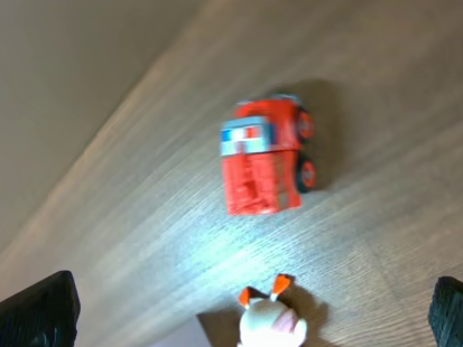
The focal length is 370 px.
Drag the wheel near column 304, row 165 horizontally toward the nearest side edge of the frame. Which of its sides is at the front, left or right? right
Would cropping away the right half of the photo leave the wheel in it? no
